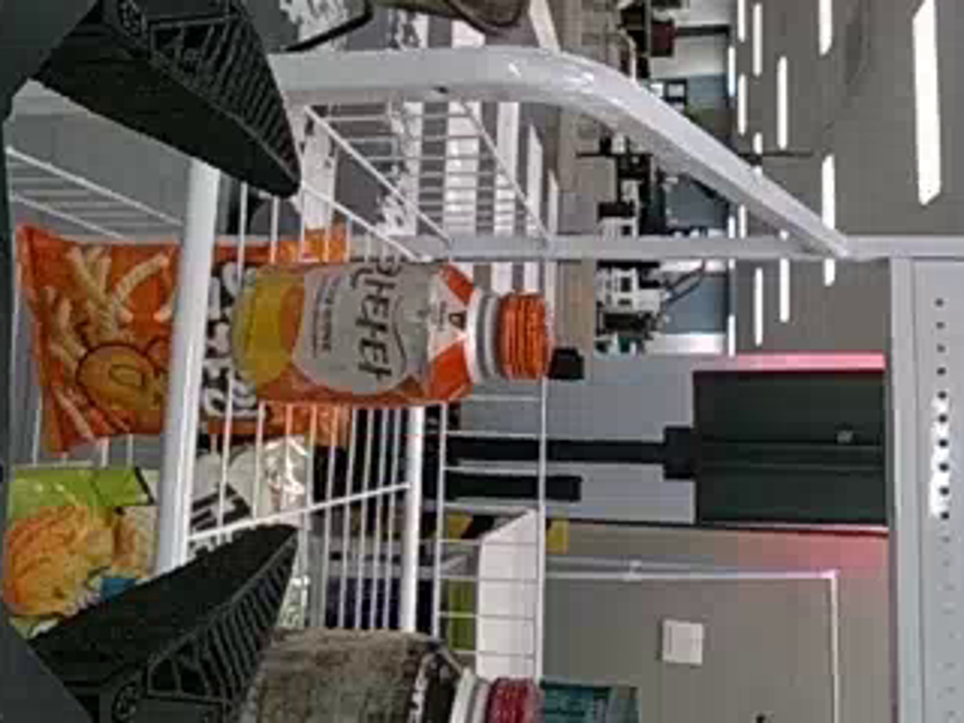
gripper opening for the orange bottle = 0.059 m.
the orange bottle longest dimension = 0.130 m.
